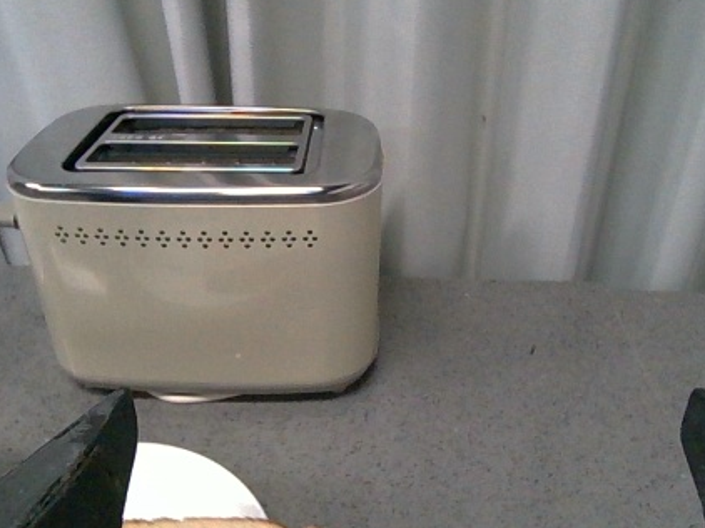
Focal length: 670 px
The camera depth at the point at (231, 421) is 19 inches.
Taking depth into account, the point at (4, 488) and the point at (50, 152) are 17 inches apart.
Of the point at (398, 109) and the point at (4, 488), the more remote from the camera is the point at (398, 109).
